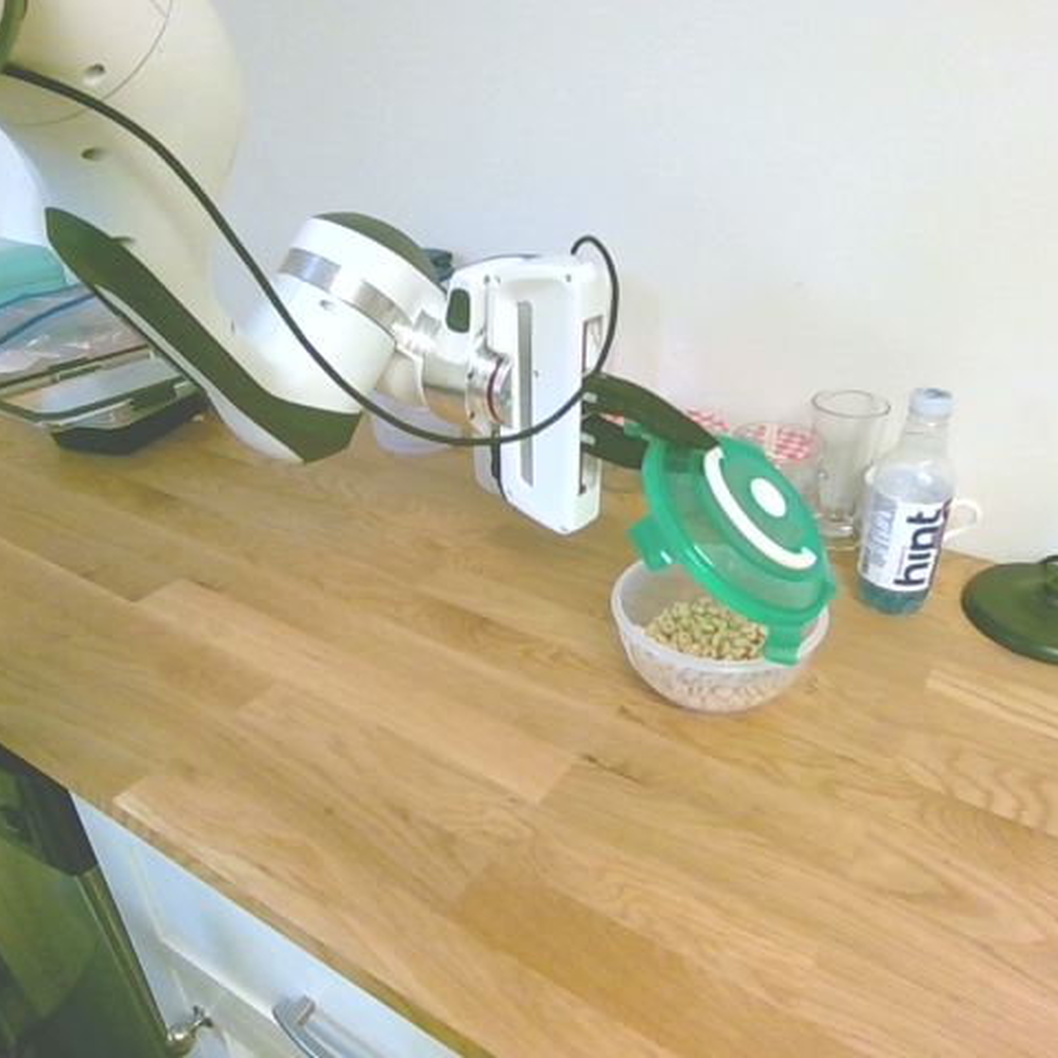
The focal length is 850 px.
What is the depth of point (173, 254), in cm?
42.6
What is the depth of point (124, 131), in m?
0.37
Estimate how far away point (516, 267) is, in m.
0.56
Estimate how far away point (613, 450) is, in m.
0.59
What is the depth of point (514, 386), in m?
0.61
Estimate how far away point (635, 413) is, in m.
0.56
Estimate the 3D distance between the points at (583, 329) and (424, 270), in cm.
13.0
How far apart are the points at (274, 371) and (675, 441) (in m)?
0.26
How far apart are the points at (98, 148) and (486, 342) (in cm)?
26.7
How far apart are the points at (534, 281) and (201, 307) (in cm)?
20.2
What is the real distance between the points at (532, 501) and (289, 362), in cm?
19.9
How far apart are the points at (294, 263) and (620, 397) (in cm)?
23.7
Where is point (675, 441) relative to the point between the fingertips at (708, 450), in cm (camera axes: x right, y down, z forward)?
-2.2, -0.6, -0.1
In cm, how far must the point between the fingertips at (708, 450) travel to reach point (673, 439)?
2.4
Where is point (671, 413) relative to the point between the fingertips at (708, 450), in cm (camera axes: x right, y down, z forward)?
-2.3, -2.6, 0.9
